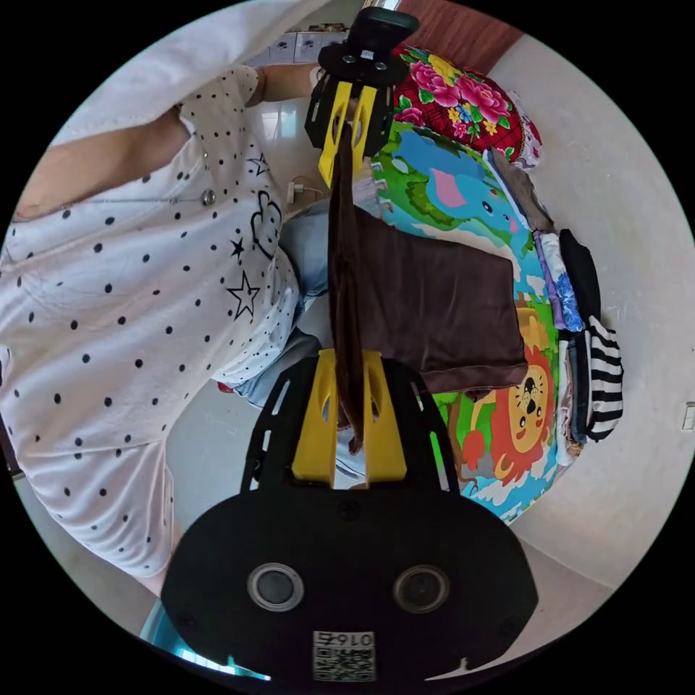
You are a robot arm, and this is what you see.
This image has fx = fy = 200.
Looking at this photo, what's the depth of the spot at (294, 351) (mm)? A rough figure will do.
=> 665 millimetres
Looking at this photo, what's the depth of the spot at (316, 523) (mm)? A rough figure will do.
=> 42 millimetres
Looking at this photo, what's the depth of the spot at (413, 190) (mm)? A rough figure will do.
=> 559 millimetres
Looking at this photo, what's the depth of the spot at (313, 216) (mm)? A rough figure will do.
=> 681 millimetres
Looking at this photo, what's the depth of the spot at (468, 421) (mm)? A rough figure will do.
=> 522 millimetres
